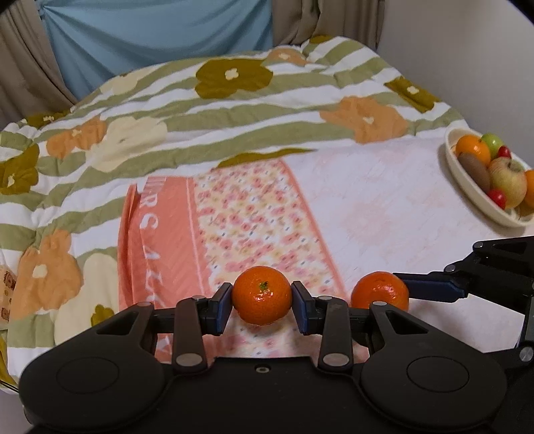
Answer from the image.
Q1. Which is horizontally closer to the image's right edge, the mandarin near 262,299 or the brown kiwi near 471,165?
A1. the brown kiwi

Q2. Suppose a robot labels objects in order along a horizontal pass, and the brown kiwi gets an earlier label than the mandarin near 262,299. Did it start at the right or left?
A2. right

Q3. Looking from the bottom of the picture upward, is the mandarin near 262,299 seen earlier than the brown kiwi?
A3. yes

Q4. Using a depth slice that isolates whichever of the mandarin near 262,299 and the brown kiwi is nearer, would the slice contain the brown kiwi?
A4. no

Q5. Suppose a laser rangefinder on the camera measures both. Which reflection returns sooner, the brown kiwi or the mandarin near 262,299?
A5. the mandarin

